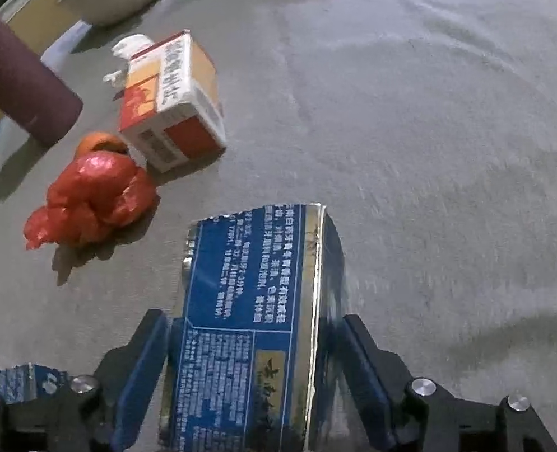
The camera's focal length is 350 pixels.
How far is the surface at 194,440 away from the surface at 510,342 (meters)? 0.127 m.
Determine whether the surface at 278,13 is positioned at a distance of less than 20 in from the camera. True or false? True.
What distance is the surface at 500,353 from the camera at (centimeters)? 11.3 cm.
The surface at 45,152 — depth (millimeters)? 279 mm.
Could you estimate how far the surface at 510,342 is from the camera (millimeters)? 114 mm.
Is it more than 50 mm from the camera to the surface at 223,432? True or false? True.
